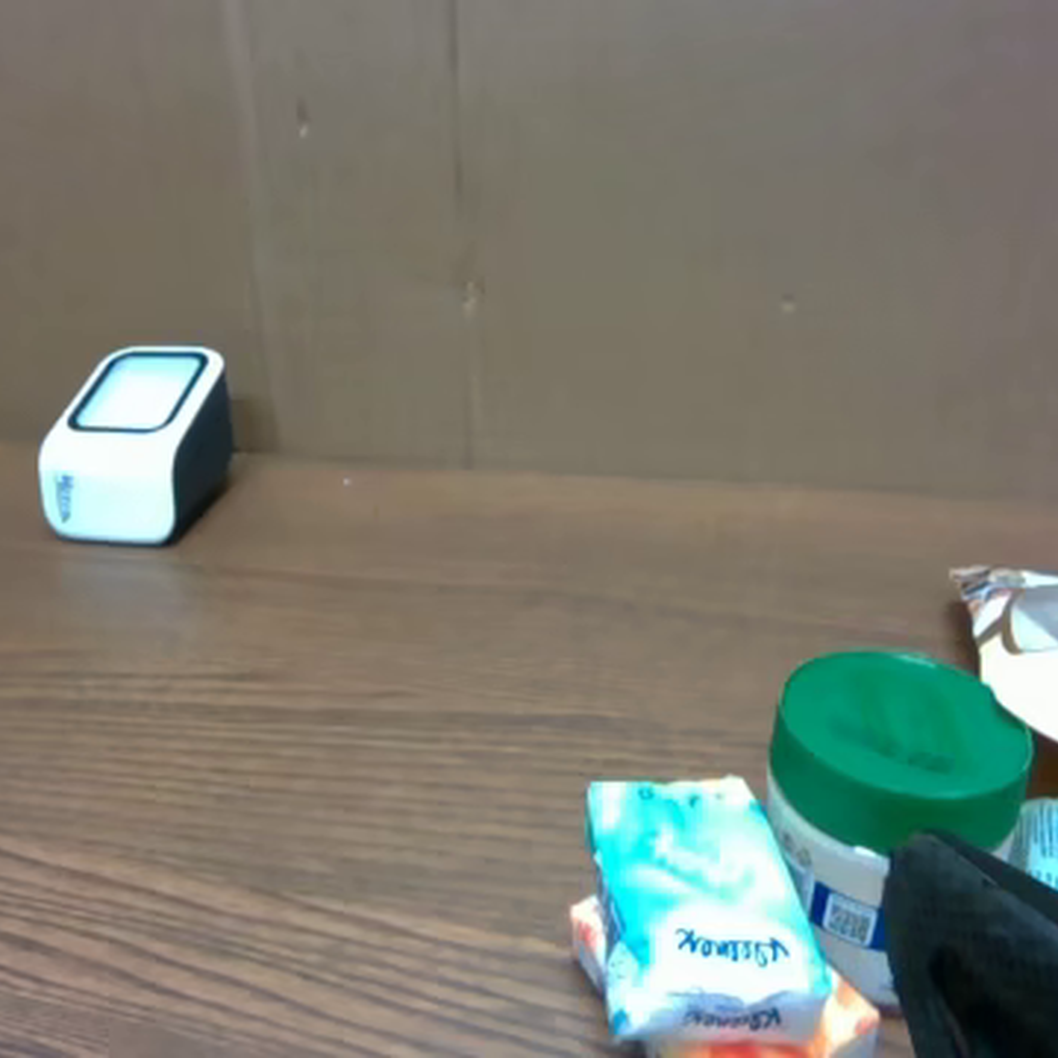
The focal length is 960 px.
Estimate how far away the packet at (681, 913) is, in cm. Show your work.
Physical span ≈ 5.0 cm
Edges: (607, 922), (797, 901)
Span in pixels = √((797 - 607)² + (922 - 901)²) = 191 px
Distance = focal length × physical span / span in pixels = 960 × 5.0 / 191 = 25.1 cm
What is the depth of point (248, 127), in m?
0.602
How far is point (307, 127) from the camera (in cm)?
59.0
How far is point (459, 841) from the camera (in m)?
0.349
